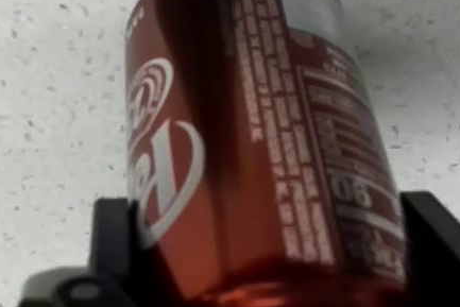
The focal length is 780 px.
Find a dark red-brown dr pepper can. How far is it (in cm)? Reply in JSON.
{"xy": [268, 214], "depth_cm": 13.7}
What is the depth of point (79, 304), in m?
0.119
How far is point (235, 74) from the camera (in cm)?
15.8
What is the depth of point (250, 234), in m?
0.135
